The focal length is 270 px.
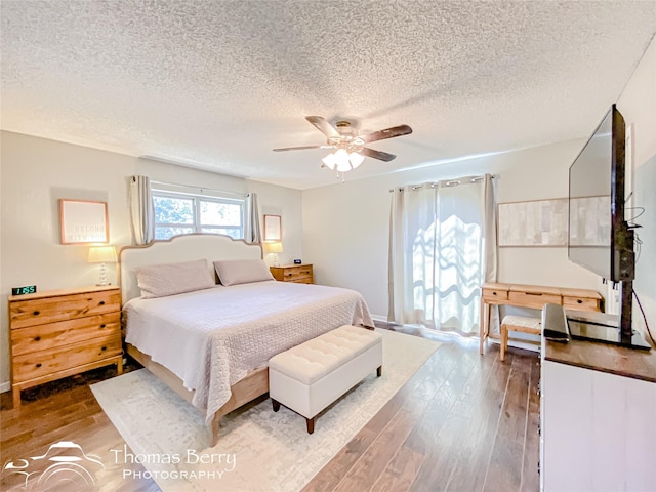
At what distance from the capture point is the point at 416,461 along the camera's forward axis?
5.46 ft

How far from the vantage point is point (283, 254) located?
5.30 meters

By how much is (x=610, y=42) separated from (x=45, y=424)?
4.43 meters

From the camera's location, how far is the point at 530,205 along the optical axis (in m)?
3.20

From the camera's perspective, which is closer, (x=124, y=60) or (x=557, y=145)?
(x=124, y=60)

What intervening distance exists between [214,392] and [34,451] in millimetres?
1235

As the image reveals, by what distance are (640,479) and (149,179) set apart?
14.9ft

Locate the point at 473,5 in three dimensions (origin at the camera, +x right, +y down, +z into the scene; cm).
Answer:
(65, -107, 120)

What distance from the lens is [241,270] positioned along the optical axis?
4.00 m

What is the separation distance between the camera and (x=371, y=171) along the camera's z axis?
14.1ft

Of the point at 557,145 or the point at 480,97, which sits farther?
the point at 557,145

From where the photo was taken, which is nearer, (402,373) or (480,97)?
(480,97)

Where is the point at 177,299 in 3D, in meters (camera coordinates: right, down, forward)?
(-1.62, 0.58, 2.91)

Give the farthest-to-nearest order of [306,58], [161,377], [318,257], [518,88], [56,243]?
[318,257], [56,243], [161,377], [518,88], [306,58]

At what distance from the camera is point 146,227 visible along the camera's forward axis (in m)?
3.40

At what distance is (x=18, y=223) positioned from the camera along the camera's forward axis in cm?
259

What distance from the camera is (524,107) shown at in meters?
2.18

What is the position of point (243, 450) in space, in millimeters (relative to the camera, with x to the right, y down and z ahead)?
(-556, 1343, 1773)

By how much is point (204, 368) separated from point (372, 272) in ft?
10.7

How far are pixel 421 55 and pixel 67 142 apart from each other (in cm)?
355

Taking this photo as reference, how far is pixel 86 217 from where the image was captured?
2.96m

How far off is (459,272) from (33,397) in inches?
188

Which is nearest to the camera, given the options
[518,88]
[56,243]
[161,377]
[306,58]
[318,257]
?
[306,58]
